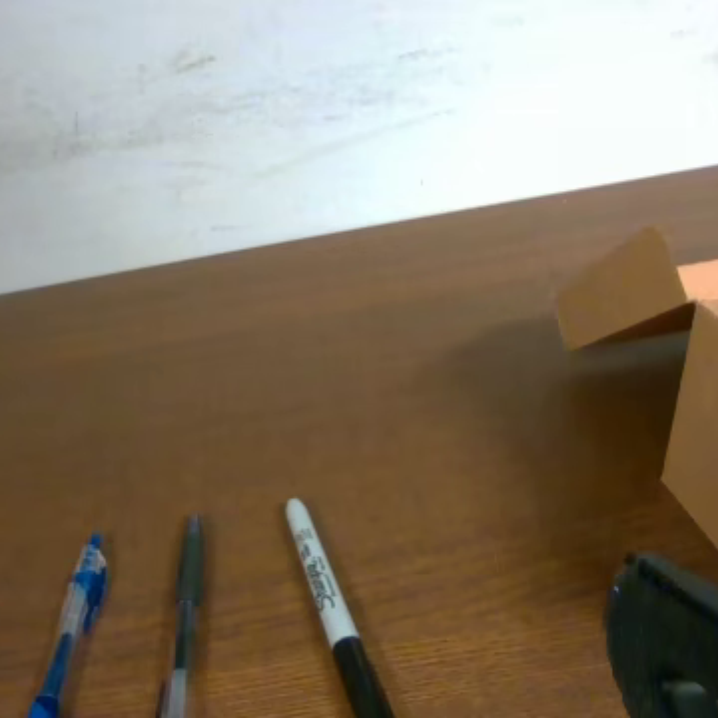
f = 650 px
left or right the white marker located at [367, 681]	right
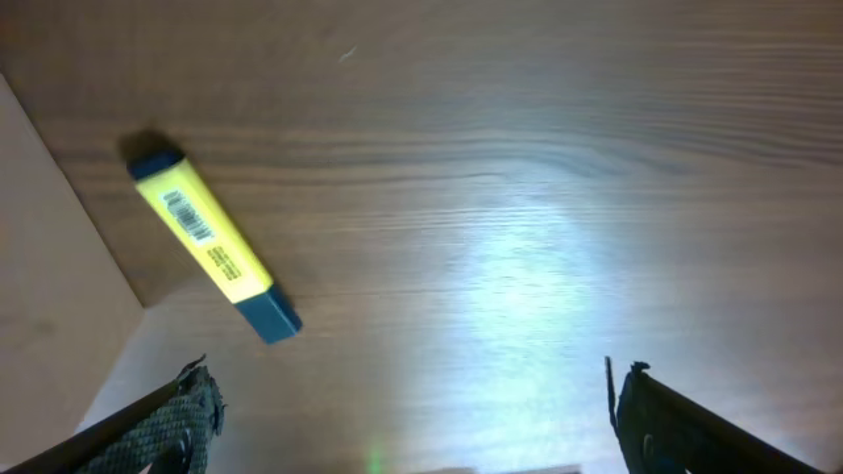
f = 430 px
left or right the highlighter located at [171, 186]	left
